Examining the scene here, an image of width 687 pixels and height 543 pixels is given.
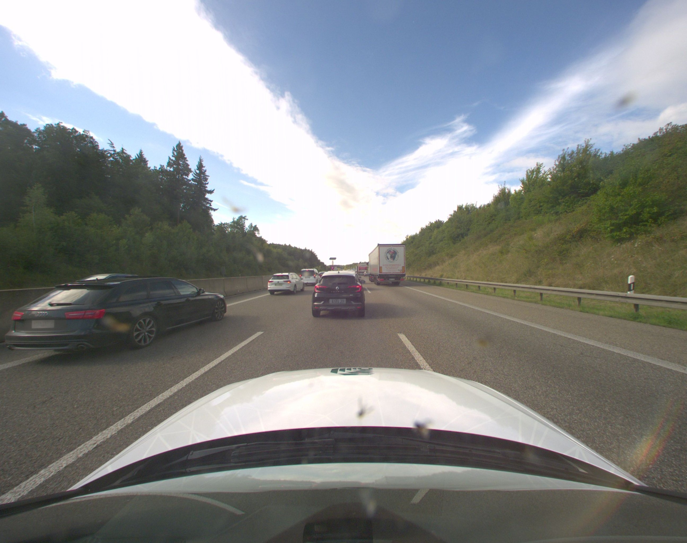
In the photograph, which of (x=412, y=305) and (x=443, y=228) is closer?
(x=412, y=305)

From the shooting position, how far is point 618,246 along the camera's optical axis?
49.8 feet

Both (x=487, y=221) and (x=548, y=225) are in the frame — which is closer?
(x=548, y=225)

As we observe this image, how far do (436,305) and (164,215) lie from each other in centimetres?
7060

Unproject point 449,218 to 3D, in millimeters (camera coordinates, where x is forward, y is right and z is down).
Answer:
(56880, 22437, -11266)

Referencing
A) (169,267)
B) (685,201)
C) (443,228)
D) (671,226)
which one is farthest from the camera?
(443,228)

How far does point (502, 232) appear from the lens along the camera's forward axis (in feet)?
109

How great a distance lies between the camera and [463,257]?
36426 millimetres

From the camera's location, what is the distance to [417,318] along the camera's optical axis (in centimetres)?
818

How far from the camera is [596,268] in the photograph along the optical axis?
1418cm

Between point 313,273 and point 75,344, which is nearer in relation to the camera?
point 75,344

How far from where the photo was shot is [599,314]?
8.31 metres

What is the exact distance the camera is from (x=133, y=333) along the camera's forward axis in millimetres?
5136

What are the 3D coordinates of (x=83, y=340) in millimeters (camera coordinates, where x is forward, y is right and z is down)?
(4393, -4534, 1193)

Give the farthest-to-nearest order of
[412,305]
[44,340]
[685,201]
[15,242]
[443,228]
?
[443,228], [15,242], [685,201], [412,305], [44,340]

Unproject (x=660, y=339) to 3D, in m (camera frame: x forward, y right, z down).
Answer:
(5.42, 6.59, 1.44)

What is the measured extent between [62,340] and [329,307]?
5.61 metres

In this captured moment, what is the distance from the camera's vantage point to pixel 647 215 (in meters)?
14.0

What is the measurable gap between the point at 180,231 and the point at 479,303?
6096 cm

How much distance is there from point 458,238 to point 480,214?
19.2 feet

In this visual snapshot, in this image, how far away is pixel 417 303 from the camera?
11.9 metres

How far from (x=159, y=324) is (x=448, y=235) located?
56.2 m

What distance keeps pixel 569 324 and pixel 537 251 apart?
58.0ft
